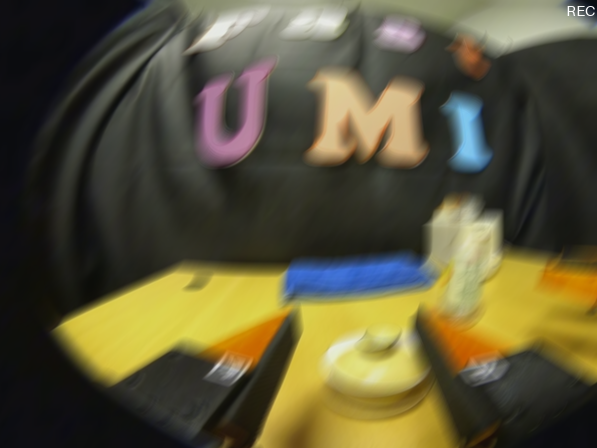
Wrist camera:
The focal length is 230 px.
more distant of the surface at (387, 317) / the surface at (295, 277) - the surface at (295, 277)
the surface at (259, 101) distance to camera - 51.0 centimeters
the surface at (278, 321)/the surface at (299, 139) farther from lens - the surface at (299, 139)
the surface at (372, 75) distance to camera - 56.2 centimeters
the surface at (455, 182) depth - 58.0 centimeters
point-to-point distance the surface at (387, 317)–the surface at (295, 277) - 24.6 centimeters
